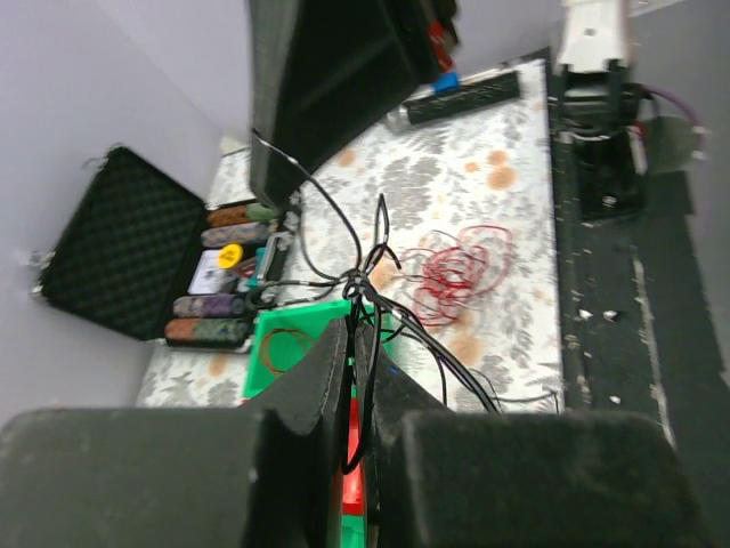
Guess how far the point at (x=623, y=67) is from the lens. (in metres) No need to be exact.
0.44
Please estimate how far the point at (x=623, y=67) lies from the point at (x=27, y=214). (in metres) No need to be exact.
0.81
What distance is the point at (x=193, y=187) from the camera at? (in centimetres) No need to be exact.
98
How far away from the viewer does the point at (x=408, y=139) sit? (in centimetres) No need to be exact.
77
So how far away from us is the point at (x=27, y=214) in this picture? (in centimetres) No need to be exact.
68
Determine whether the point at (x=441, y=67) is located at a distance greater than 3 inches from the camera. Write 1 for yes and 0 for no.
1
